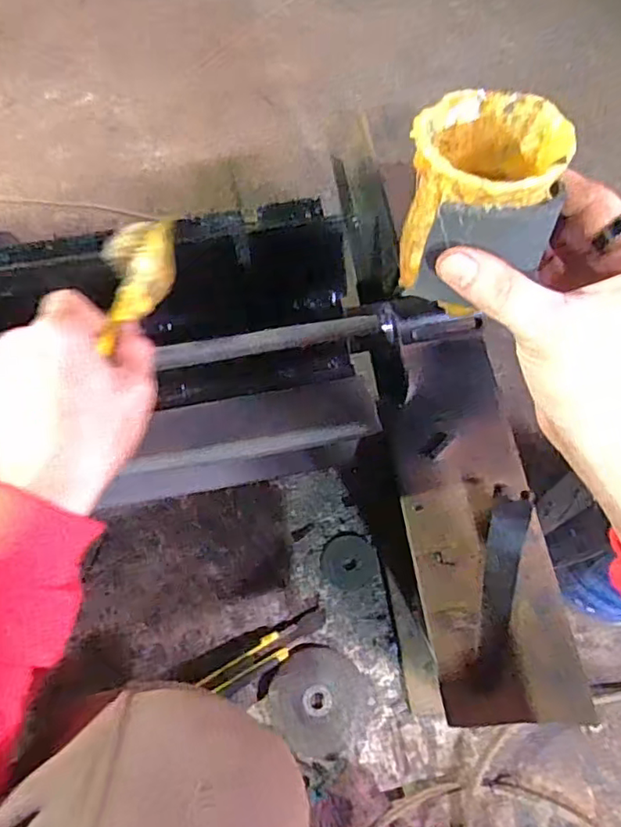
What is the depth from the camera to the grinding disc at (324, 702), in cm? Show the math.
Opposite edges: (318, 646), (318, 760)
Actual size across the view ≈ 11.3 cm
Size in pixels = 760 - 646 = 114 px
Focal length ≈ 590 px
Depth = focal length × actual size / size in pixels = 590 × 11.3 / 114 = 58.5 cm
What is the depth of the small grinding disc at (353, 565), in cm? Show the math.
Opposite edges: (319, 562), (377, 562)
Actual size across the view ≈ 6.3 cm
Size in pixels = 377 - 319 = 58 px
Depth = focal length × actual size / size in pixels = 590 × 6.3 / 58 = 64.1 cm
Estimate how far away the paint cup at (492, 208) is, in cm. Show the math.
Opposite edges: (466, 89), (466, 315)
Actual size across the view ≈ 9.5 cm
Size in pixels = 315 - 89 = 226 px
Depth = focal length × actual size / size in pixels = 590 × 9.5 / 226 = 24.8 cm
